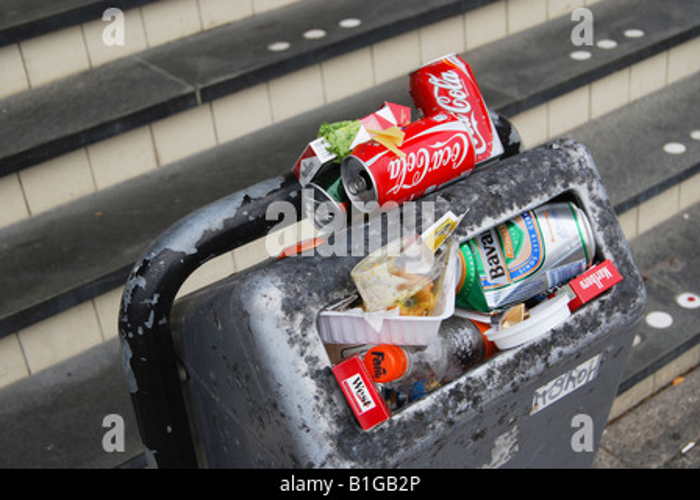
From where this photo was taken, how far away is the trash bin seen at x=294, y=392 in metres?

1.037 metres

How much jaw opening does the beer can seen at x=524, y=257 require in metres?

0.065 metres

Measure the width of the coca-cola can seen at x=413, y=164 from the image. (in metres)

0.055 metres

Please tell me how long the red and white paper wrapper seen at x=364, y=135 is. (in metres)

0.106 metres

